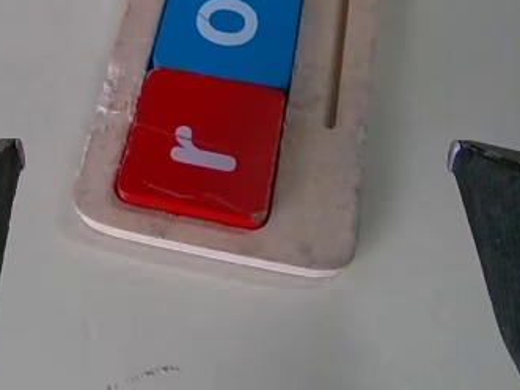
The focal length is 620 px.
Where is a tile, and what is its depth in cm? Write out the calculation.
Pixel: (201, 148)
Edges: (129, 133), (275, 162)
Span in the image = sqrt((275 - 129)^2 + (162 - 133)^2) = 149 px
Physical span: about 3.0 cm
Depth = focal length * physical span / span in the image = 620 * 3.0 / 149 = 12.5 cm
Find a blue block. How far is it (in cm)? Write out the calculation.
Pixel: (230, 19)
Edges: (165, 10), (295, 34)
Span in the image = sqrt((295 - 165)^2 + (34 - 10)^2) = 132 px
Physical span: about 3.0 cm
Depth = focal length * physical span / span in the image = 620 * 3.0 / 132 = 14.1 cm
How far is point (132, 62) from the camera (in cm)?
14.0
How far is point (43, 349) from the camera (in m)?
0.121
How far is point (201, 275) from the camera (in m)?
0.128
